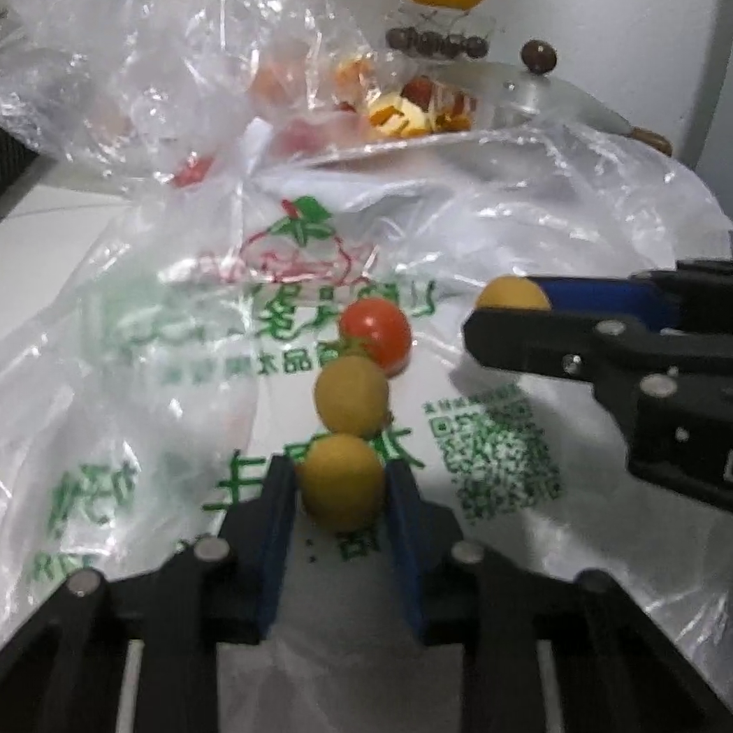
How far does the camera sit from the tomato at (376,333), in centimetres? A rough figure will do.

The depth is 14 centimetres.

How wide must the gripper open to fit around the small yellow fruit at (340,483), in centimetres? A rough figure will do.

The small yellow fruit at (340,483): about 2 centimetres.

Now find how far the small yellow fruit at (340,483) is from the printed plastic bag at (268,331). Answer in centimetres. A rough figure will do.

Somewhere around 8 centimetres.

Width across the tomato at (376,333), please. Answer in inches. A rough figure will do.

1 inch or so.

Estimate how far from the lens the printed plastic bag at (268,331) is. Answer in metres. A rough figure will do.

It's 0.17 metres away.

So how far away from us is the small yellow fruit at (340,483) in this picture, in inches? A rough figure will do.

About 4 inches.

